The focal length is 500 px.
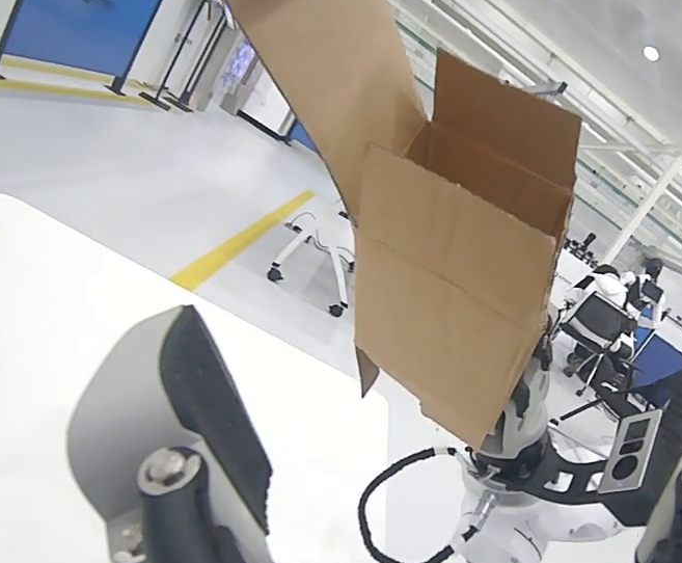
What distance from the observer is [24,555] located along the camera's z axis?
34.1 centimetres

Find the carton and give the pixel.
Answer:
(449, 272)

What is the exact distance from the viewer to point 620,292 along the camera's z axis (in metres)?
3.694

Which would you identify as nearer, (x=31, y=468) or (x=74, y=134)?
(x=31, y=468)

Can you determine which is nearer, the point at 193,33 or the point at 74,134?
the point at 74,134

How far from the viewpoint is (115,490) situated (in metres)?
0.087

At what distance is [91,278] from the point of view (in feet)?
2.237

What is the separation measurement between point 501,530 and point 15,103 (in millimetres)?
3683

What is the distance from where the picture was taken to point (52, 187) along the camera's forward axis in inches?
100.72

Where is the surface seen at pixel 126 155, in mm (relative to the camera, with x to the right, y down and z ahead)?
(-1340, -794, 3514)

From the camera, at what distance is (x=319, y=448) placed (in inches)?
23.22

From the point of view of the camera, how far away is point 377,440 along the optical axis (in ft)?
2.189

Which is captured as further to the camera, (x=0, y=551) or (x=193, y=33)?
(x=193, y=33)

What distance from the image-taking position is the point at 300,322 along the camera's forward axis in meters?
2.671

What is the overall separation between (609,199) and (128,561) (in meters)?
6.732

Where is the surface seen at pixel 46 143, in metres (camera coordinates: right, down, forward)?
(-1.534, -0.718, 2.980)

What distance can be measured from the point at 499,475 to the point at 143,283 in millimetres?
567

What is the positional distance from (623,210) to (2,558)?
6.631 metres
